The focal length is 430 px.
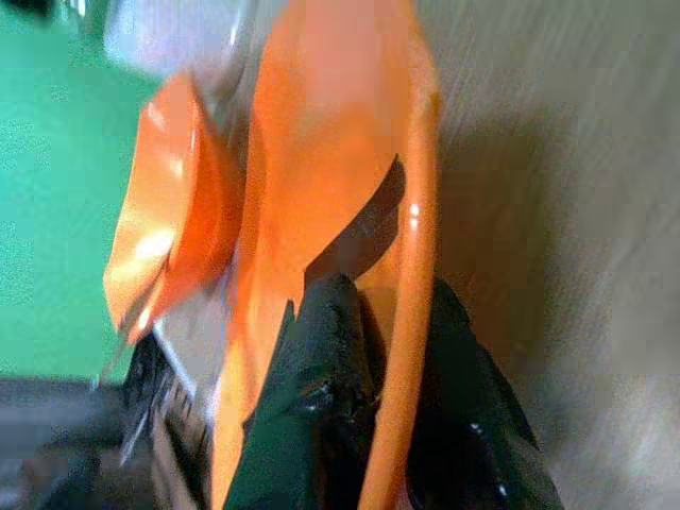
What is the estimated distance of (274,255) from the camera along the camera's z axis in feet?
0.647

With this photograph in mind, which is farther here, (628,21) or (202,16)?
(202,16)

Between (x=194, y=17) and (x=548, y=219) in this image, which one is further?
(x=194, y=17)

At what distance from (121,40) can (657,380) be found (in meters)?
0.365

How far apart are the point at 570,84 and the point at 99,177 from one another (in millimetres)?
440

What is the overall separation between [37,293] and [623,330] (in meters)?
0.513

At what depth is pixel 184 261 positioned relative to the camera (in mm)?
246

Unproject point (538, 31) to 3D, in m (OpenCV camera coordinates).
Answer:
(0.050, -0.056, 0.110)

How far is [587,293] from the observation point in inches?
3.46

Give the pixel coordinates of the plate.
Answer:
(330, 191)

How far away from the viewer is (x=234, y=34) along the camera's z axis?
32.8 centimetres

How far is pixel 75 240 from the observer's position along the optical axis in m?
0.439

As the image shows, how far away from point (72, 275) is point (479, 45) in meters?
0.464

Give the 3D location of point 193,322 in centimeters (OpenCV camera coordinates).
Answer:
(-11.1, 5.5, 32.5)

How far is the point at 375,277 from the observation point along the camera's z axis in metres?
0.087

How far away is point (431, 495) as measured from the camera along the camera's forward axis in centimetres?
6.0

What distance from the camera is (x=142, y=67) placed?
1.083 feet

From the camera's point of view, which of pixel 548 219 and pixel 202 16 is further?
pixel 202 16
